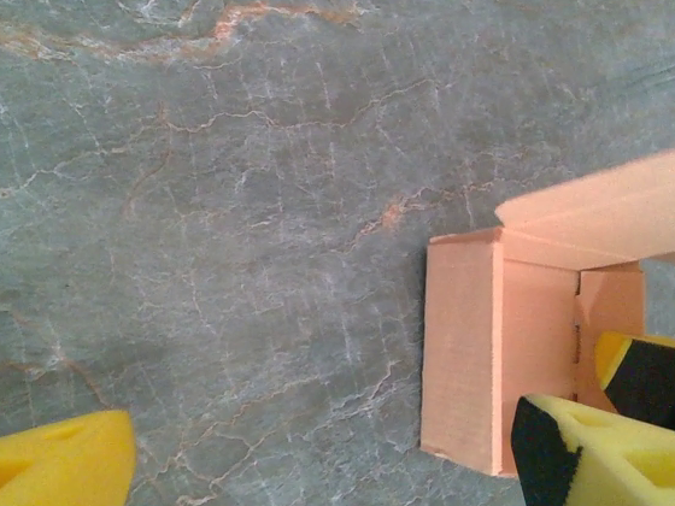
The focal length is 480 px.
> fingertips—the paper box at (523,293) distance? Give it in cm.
22.9 centimetres
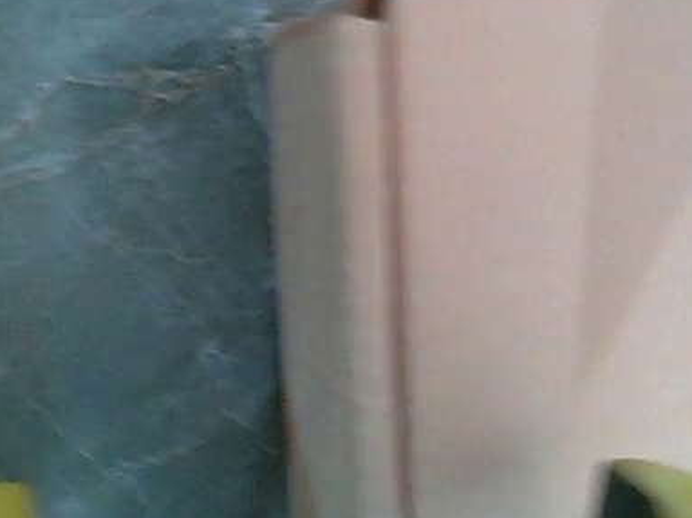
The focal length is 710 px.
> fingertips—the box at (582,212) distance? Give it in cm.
5.4 centimetres
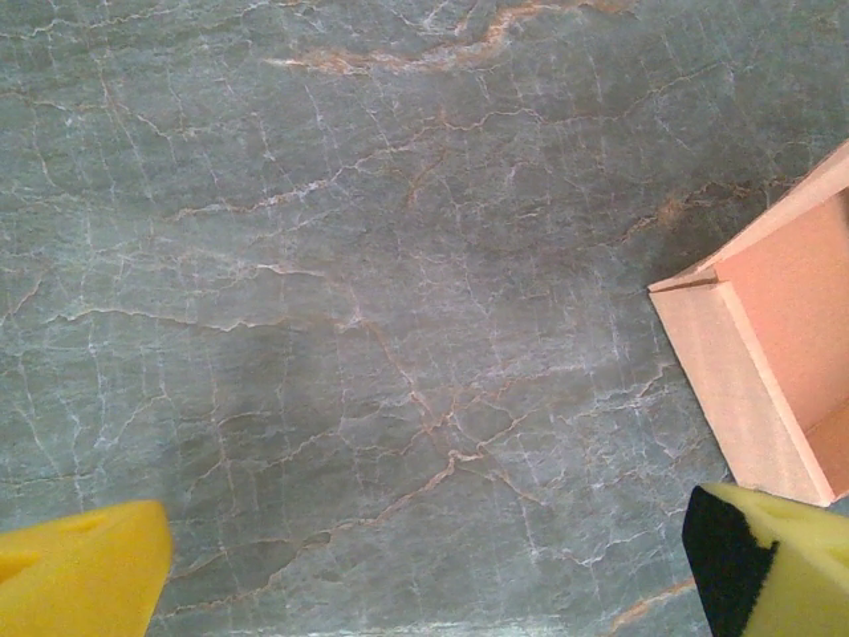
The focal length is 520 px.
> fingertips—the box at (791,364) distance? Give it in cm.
24.5 centimetres
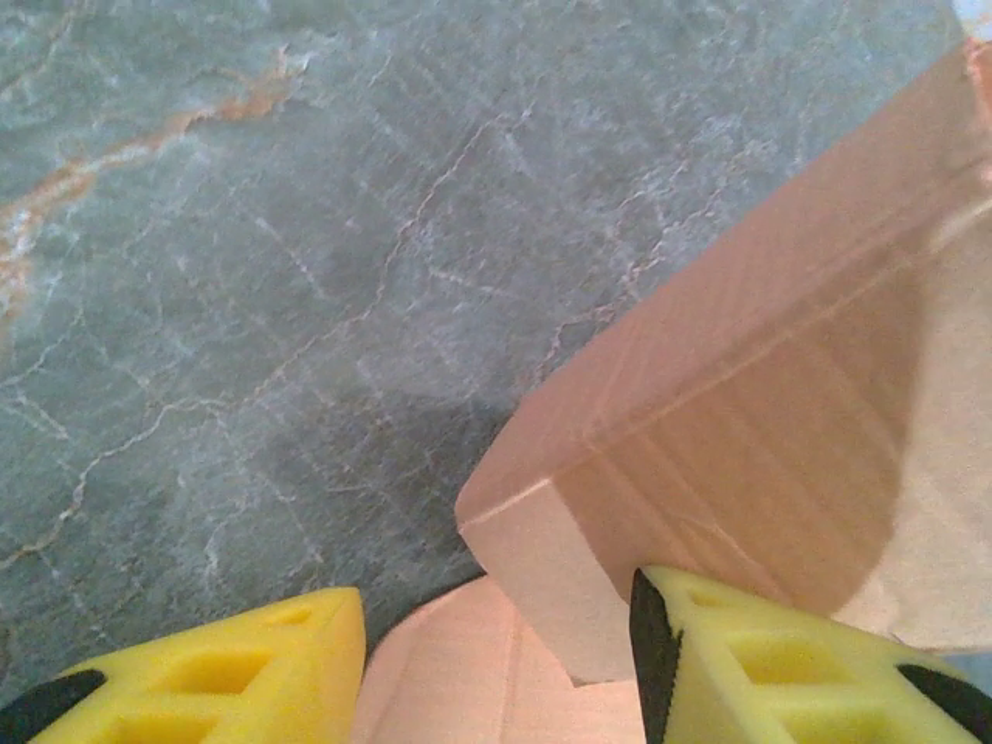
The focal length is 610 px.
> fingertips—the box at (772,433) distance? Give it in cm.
4.7 centimetres
